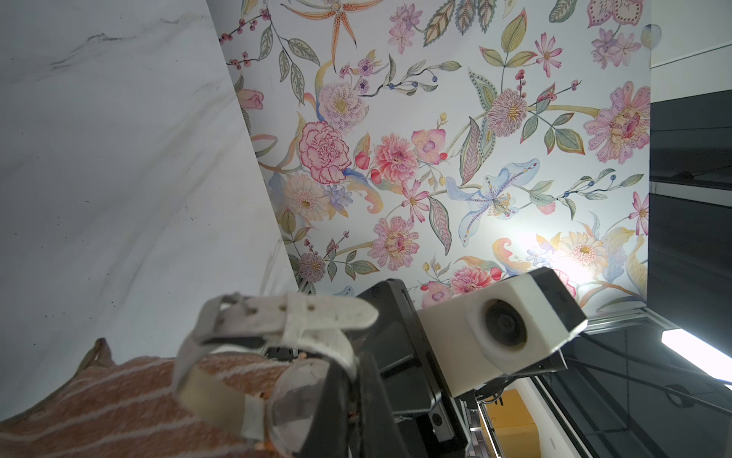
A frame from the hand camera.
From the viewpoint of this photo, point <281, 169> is 693 mm away.
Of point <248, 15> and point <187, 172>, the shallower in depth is point <187, 172>.
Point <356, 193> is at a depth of 697 mm.
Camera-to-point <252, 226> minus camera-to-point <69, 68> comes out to 275 mm.
